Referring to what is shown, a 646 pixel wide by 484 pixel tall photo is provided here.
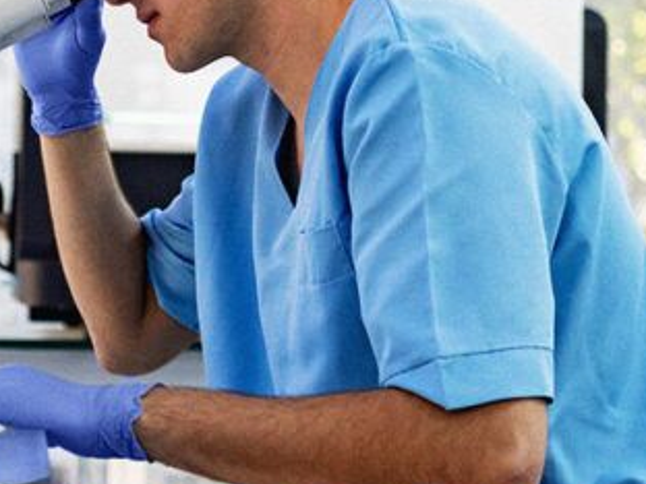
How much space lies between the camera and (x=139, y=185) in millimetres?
2604

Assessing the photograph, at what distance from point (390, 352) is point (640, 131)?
132 inches

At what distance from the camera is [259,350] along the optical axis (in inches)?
55.1

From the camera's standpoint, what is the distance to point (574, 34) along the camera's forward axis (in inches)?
102

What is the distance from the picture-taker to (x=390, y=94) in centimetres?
111

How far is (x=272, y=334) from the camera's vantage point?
4.18ft

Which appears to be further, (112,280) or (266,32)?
(112,280)

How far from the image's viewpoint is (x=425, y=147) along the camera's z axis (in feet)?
3.54

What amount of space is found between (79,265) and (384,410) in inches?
24.3

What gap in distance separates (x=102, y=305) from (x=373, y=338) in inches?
22.9

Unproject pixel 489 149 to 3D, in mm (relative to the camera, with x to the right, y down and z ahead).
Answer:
(109, -60, 1083)

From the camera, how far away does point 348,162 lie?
1.14 meters

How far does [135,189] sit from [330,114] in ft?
4.78

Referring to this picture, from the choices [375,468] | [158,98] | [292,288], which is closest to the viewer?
[375,468]

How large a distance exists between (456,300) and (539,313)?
59mm

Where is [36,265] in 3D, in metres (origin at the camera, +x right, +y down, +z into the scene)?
(-0.45, 0.04, 2.60)

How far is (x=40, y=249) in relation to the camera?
8.50ft

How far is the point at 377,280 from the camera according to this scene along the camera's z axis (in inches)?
42.1

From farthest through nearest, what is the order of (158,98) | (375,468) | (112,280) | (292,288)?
(158,98) → (112,280) → (292,288) → (375,468)

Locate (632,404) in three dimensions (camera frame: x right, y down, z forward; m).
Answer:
(0.22, 0.12, 1.19)

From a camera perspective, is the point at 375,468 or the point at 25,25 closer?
the point at 375,468

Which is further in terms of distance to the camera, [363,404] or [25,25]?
[25,25]

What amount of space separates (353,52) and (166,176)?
57.3 inches
